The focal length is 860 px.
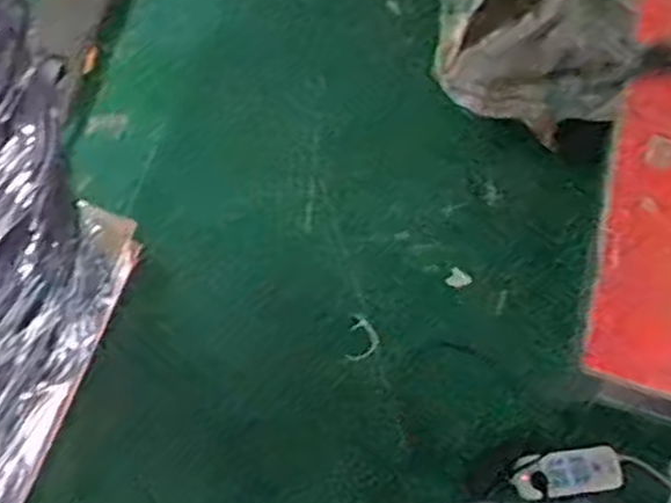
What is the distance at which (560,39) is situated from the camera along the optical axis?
1941mm

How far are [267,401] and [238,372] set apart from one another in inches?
3.49

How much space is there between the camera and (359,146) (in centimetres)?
190.6

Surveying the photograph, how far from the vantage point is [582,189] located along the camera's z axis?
1.912 metres

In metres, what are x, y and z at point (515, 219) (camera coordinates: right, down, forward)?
(0.384, -0.069, 1.861)

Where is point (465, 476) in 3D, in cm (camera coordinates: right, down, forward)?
(25.0, 43.6, 170.0)

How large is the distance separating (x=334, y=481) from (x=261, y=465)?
0.484 ft

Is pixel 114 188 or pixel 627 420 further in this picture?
pixel 114 188

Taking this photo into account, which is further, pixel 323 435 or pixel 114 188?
pixel 114 188

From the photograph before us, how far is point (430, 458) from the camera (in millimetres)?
1704

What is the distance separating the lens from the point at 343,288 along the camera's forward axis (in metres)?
1.824

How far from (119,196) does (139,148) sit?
122 millimetres

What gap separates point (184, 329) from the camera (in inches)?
69.17

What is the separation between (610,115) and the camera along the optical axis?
6.930ft

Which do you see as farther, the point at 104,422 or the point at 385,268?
the point at 385,268

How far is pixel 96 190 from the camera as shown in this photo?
1.925 metres

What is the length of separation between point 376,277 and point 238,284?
293mm

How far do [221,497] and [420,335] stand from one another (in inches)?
19.90

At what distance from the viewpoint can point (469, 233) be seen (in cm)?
186.5

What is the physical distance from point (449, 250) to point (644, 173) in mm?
773

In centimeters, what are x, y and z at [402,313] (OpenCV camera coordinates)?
(13.8, 12.8, 179.2)
